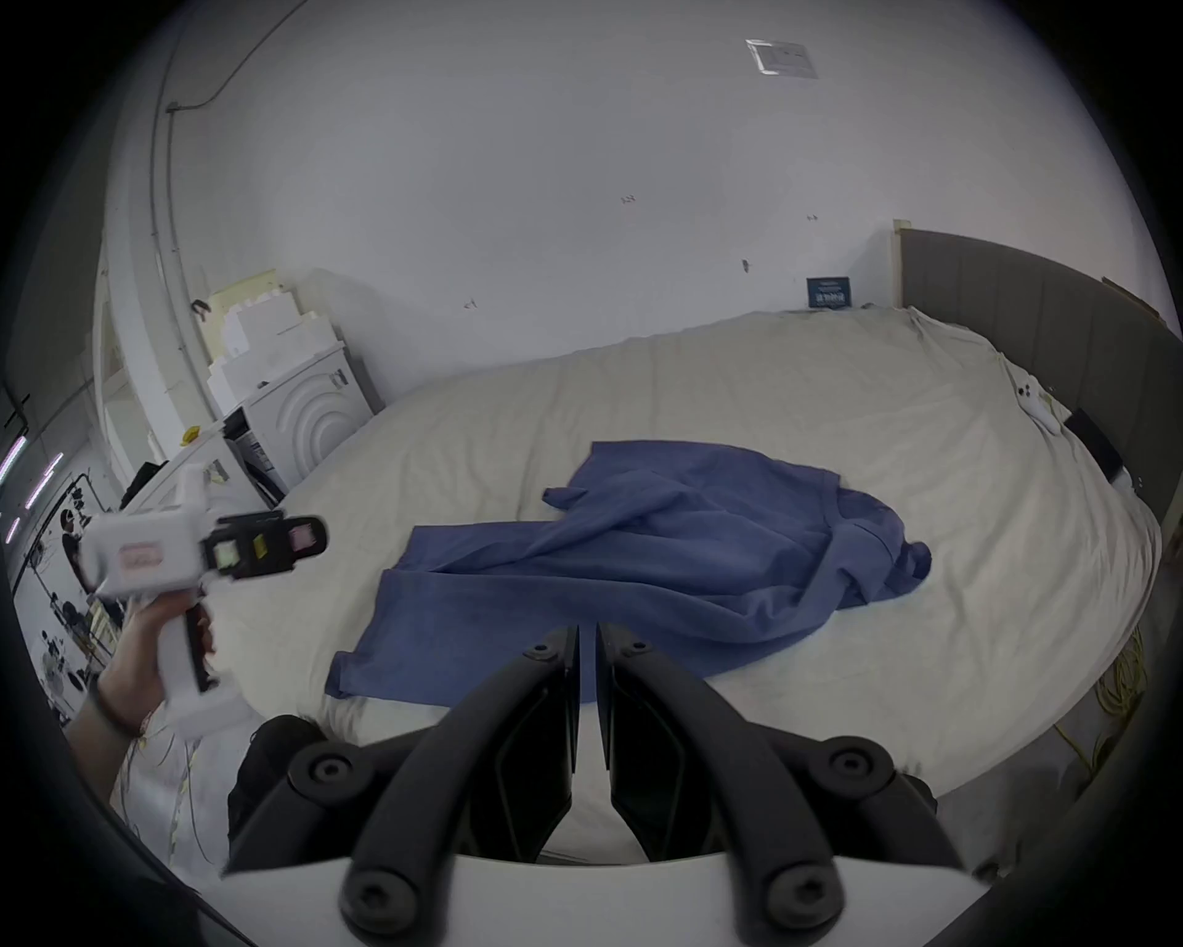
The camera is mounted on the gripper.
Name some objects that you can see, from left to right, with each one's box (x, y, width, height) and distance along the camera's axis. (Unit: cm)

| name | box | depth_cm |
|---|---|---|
| white washing machine | [225, 342, 148, 152] | 92.0 |
| blue shirt | [326, 441, 605, 265] | 30.5 |
| dark blue box | [807, 277, 45, 32] | 94.5 |

